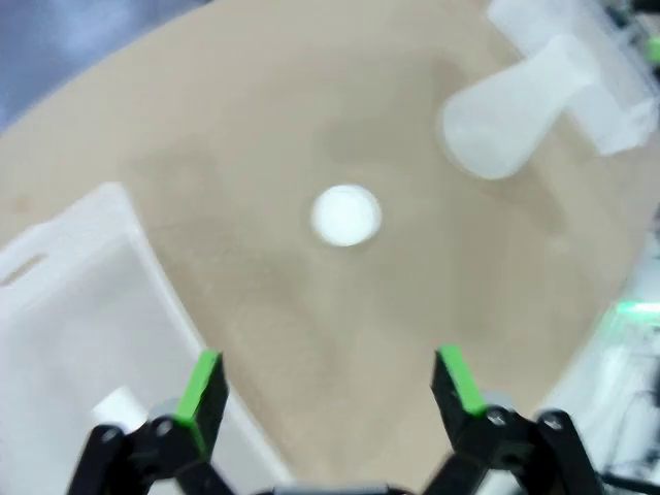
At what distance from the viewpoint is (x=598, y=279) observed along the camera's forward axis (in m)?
0.395

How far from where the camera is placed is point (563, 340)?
366mm

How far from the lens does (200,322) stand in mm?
290

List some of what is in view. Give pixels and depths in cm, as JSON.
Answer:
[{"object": "flask", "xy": [515, 114], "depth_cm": 41.1}, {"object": "cap", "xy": [347, 215], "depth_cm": 32.8}]

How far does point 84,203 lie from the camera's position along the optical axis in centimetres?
28.3

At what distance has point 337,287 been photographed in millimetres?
321

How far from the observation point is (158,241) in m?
0.294

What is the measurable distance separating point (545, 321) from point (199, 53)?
0.474 m

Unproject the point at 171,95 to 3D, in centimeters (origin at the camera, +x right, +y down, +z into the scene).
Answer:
(-15.4, -15.6, 32.1)

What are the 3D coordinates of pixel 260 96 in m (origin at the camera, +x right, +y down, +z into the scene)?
(-0.067, -0.155, 0.340)

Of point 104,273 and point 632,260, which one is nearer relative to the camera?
point 104,273

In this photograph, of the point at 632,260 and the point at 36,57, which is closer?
the point at 632,260

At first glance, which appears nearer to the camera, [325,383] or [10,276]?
[10,276]

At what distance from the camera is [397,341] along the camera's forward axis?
0.324m

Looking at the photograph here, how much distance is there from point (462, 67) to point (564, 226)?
23.4 cm

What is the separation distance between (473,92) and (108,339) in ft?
1.532

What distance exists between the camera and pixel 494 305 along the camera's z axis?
0.352 metres

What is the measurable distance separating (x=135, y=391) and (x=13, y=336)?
13.2cm
